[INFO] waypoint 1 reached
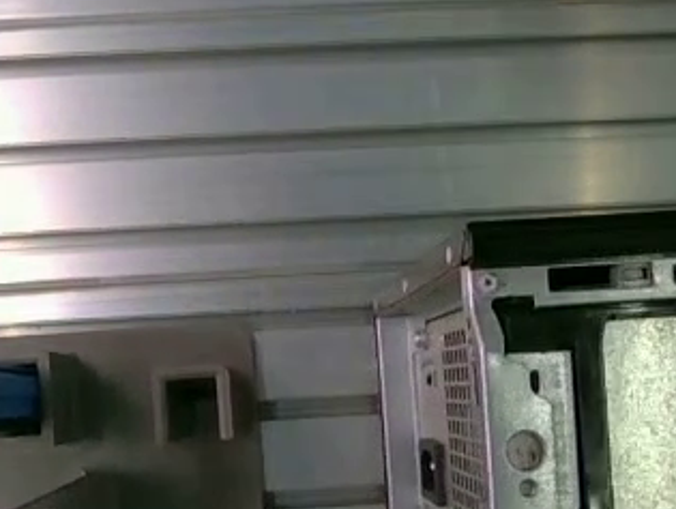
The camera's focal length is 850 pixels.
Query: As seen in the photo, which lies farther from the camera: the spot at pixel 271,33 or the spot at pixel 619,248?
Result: the spot at pixel 271,33
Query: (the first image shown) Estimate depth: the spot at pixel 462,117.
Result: ~39.7 cm
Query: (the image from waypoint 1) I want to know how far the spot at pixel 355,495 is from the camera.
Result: ~36.7 cm
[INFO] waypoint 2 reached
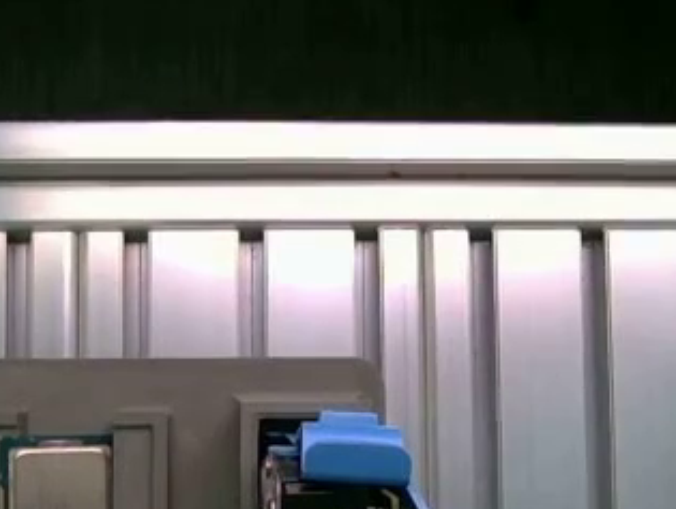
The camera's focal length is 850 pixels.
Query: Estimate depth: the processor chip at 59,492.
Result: ~25.5 cm
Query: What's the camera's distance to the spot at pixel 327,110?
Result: ~113.2 cm
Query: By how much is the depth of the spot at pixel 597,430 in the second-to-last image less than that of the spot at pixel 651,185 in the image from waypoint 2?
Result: 10.2 cm
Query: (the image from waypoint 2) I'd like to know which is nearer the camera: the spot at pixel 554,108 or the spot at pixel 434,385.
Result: the spot at pixel 434,385
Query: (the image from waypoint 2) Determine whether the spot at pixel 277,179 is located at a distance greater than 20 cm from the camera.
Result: yes
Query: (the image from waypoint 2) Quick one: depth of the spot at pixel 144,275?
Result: ~28.7 cm
